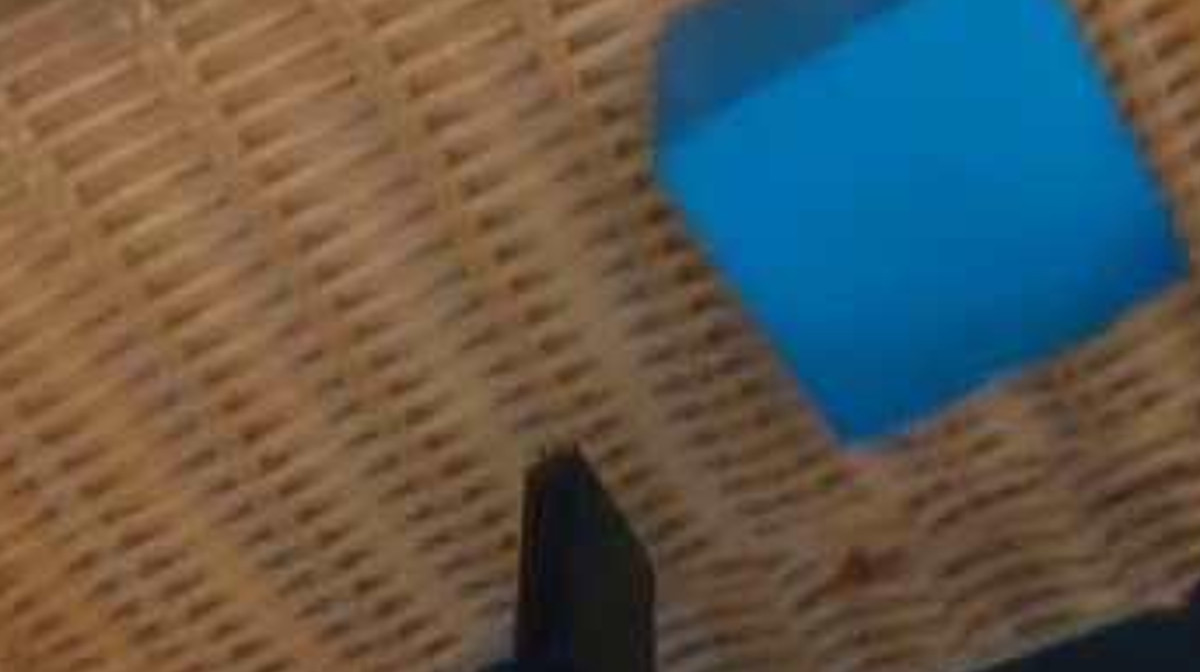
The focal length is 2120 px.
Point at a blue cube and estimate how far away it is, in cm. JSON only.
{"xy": [914, 145], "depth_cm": 25.2}
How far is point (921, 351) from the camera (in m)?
0.27
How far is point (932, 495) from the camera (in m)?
0.34
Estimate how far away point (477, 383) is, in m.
0.33
